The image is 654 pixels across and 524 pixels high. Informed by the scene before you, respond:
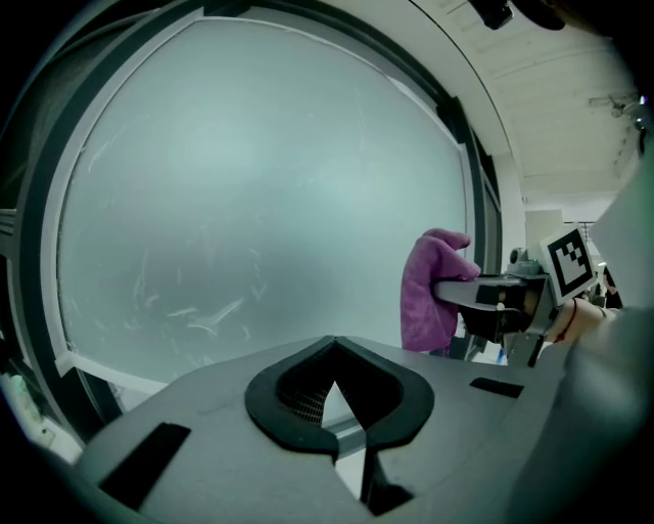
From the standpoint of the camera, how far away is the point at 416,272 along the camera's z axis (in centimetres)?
16.6

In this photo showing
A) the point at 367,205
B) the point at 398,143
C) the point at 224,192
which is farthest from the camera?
the point at 398,143

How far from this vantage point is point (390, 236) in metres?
0.434

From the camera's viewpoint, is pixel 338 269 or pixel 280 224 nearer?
pixel 280 224

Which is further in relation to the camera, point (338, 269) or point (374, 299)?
point (374, 299)

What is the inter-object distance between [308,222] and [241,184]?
0.158 meters

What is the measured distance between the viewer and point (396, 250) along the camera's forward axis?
0.448m

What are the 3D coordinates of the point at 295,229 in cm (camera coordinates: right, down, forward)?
(-7.0, -6.7, 31.7)

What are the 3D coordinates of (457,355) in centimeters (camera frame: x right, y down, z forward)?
(74.7, 54.9, 66.3)

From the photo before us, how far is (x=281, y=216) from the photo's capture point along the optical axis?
11.90 inches

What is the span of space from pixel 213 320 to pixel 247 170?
0.308 m

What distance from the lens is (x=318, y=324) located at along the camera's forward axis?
345 millimetres

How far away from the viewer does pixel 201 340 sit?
23.7 centimetres

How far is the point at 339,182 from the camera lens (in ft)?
1.166

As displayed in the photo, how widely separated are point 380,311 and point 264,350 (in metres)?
0.325

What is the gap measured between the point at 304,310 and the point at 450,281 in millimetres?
278

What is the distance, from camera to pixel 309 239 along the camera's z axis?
330 millimetres

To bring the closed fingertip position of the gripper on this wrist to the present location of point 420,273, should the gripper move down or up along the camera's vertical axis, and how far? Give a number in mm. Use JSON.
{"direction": "up", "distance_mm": 39}

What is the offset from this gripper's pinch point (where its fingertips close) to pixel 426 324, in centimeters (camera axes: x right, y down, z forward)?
(10.5, 2.0, 4.5)

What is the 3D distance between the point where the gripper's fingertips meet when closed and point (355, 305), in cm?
29.1

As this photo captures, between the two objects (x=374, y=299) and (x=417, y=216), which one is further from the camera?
(x=417, y=216)

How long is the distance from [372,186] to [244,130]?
1.142 feet

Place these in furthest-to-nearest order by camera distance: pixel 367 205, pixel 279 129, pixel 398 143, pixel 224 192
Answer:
pixel 398 143
pixel 367 205
pixel 279 129
pixel 224 192

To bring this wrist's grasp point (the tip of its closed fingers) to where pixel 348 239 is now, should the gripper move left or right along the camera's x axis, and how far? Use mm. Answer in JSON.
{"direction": "right", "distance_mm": 41}

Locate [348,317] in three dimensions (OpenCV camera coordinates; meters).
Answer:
(0.051, 0.145, 0.382)

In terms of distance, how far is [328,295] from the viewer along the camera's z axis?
13.97 inches

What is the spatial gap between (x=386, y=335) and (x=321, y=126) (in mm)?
634
